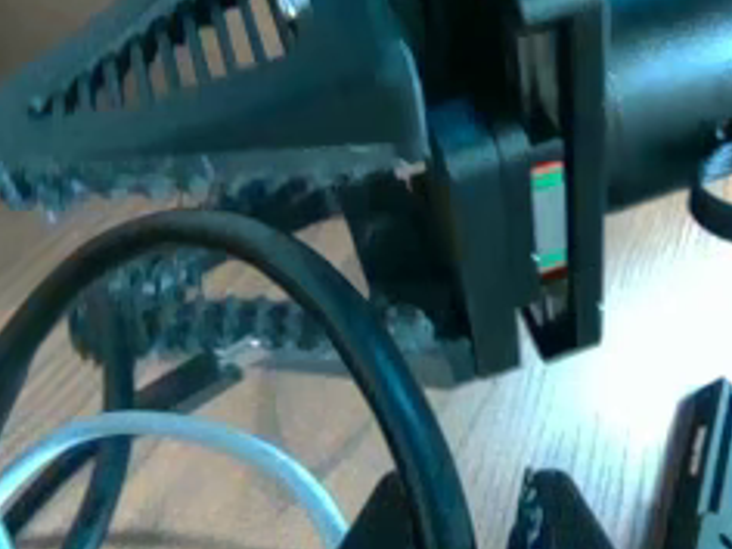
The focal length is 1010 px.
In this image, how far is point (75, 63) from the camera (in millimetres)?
170

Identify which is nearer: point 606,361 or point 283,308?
point 283,308

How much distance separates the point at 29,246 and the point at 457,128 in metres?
0.259

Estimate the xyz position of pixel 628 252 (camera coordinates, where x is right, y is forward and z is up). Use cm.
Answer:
(15.9, 59.6, 1.3)

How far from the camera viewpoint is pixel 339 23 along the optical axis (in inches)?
5.49

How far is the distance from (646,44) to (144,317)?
0.105m

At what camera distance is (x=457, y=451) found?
1.457 feet

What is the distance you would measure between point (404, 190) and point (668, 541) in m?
0.347

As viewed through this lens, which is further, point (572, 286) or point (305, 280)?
point (572, 286)

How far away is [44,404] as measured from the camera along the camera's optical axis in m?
0.350

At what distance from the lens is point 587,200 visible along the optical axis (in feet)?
0.531

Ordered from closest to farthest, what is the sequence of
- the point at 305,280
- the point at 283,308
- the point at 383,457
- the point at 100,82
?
the point at 305,280, the point at 100,82, the point at 283,308, the point at 383,457

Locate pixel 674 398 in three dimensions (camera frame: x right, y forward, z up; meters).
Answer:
(0.172, 0.550, -0.068)

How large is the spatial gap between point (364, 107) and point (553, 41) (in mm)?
28

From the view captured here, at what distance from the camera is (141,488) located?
356mm

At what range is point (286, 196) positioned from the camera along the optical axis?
0.211 m

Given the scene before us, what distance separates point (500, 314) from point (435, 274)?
0.061 ft

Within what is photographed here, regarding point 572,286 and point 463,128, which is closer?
point 463,128

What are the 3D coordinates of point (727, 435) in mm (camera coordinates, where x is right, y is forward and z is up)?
(195, 533, -87)

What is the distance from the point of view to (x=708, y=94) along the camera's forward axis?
16.3cm

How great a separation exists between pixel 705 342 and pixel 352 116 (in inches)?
19.90

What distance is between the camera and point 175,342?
19.3 centimetres

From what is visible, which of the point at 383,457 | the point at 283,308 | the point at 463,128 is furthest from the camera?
the point at 383,457
